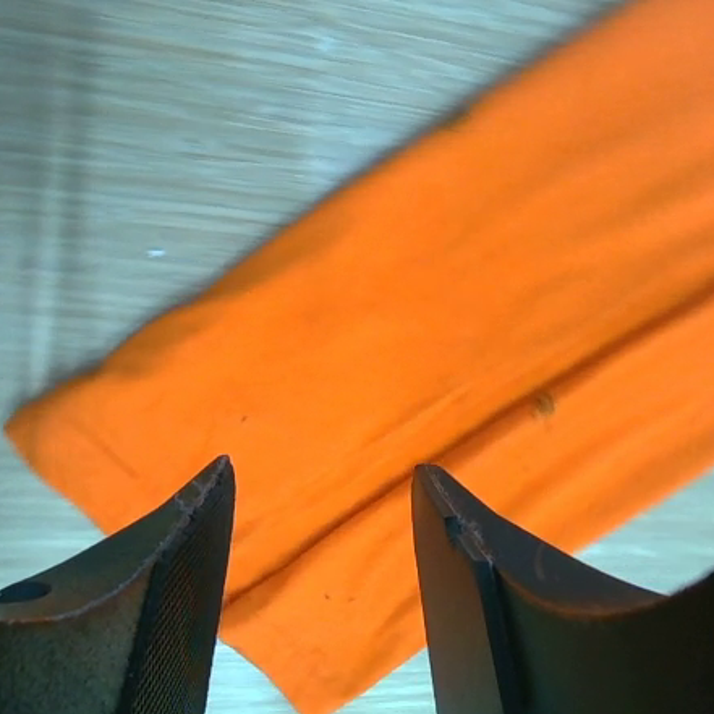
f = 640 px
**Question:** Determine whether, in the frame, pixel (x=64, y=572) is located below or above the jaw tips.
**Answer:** below

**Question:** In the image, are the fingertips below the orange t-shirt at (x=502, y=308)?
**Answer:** yes

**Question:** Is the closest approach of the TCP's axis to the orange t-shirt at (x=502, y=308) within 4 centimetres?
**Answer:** no

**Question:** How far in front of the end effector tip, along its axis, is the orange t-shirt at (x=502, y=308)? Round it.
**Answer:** ~12 centimetres

